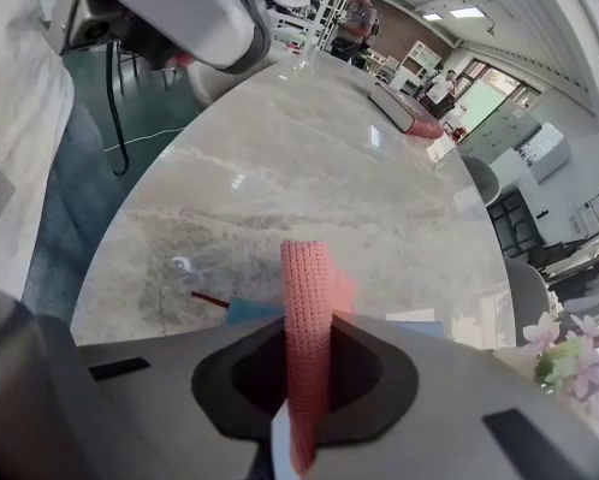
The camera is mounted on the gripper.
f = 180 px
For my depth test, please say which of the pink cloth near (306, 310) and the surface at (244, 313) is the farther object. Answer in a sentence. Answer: Between the surface at (244, 313) and the pink cloth near (306, 310), the one that lies farther from the camera is the surface at (244, 313).
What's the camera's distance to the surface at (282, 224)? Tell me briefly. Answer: The depth of the surface at (282, 224) is 15.9 cm.
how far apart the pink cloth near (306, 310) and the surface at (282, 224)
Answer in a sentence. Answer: In the real scene, the pink cloth near (306, 310) and the surface at (282, 224) are separated by 9.3 cm, point to point.
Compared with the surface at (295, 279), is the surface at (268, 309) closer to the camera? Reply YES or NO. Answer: NO
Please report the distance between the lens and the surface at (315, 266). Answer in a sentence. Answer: Seen from the camera, the surface at (315, 266) lies at a depth of 8.7 cm.
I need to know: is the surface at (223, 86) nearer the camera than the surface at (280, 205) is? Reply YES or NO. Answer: NO
